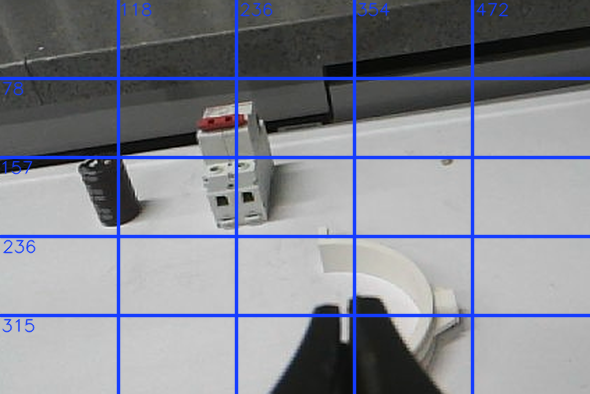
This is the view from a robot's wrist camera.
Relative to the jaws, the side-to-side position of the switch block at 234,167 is eight centimetres to the left.
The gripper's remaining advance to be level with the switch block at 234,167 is thirty-three centimetres.
